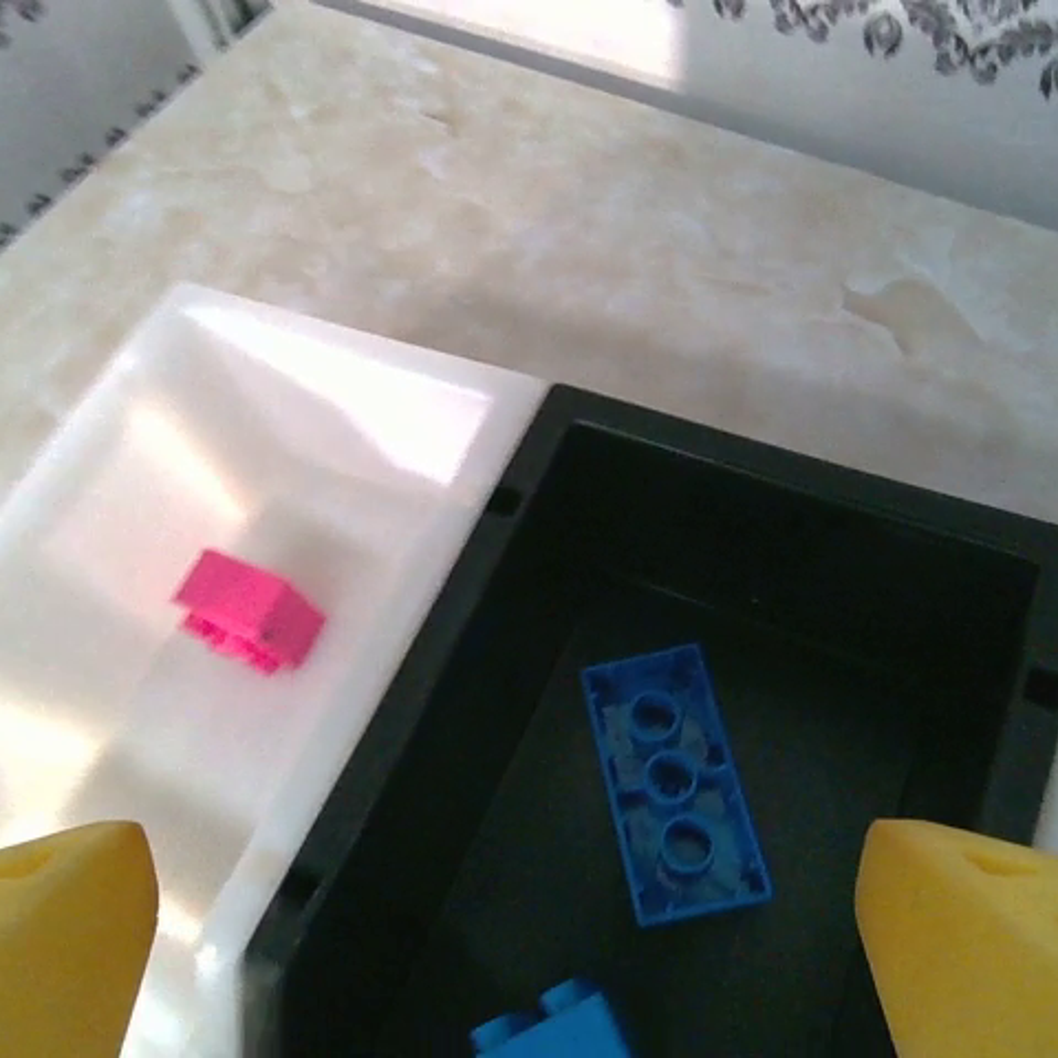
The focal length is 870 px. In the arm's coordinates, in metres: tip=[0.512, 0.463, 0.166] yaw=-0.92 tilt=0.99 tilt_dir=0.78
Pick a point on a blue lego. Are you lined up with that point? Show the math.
Blue lego: pixel (691, 854)
Going straight down, the gripper lands at: (616, 966)
Error right in the image ≈ 0.021 m
Error up in the image ≈ 0.023 m
Image right, in the arm's axes = (cos(yaw), sin(yaw)) = (cos(-0.92), sin(-0.92)) = (0.606, -0.796)
Image up, in the arm's axes = (-sin(yaw), cos(yaw)) = (0.796, 0.606)
Move = error right × image right + error up × image up = 0.021 × (0.606, -0.796) + 0.023 × (0.796, 0.606) = (0.031, -0.003) m
Target = tip + move = (0.512, 0.463) + (0.031, -0.003) = (0.543, 0.460) m
Length of the move = √(0.031² + (-0.003)²) = 0.031 m
Lined up (within 0.02 m)? 0.031 ≥ 0.02, so no
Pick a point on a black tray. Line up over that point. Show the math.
Black tray: pixel (887, 627)
Going straight down, the gripper lands at: (616, 966)
Error right in the image ≈ 0.076 m
Error up in the image ≈ 0.073 m
Image right, in the arm's axes = (cos(yaw), sin(yaw)) = (cos(-0.92), sin(-0.92)) = (0.606, -0.796)
Image up, in the arm's axes = (-sin(yaw), cos(yaw)) = (0.796, 0.606)
Move = error right × image right + error up × image up = 0.076 × (0.606, -0.796) + 0.073 × (0.796, 0.606) = (0.104, -0.016) m
Target = tip + move = (0.512, 0.463) + (0.104, -0.016) = (0.616, 0.447) m
Length of the move = √(0.104² + (-0.016)²) = 0.105 m
Lined up before moving (within 0.02 m)? 0.105 ≥ 0.02, so no
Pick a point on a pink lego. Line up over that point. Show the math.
Pink lego: pixel (250, 616)
Going straight down, the gripper lands at: (616, 966)
Error right in the image ≈ -0.095 m
Error up in the image ≈ 0.090 m
Image right, in the arm's axes = (cos(yaw), sin(yaw)) = (cos(-0.92), sin(-0.92)) = (0.606, -0.796)
Image up, in the arm's axes = (-sin(yaw), cos(yaw)) = (0.796, 0.606)
Move = error right × image right + error up × image up = -0.095 × (0.606, -0.796) + 0.090 × (0.796, 0.606) = (0.014, 0.130) m
Target = tip + move = (0.512, 0.463) + (0.014, 0.130) = (0.526, 0.593) m
Length of the move = √(0.014² + 0.130²) = 0.131 m
Lined up before moving (within 0.02 m)? 0.131 ≥ 0.02, so no
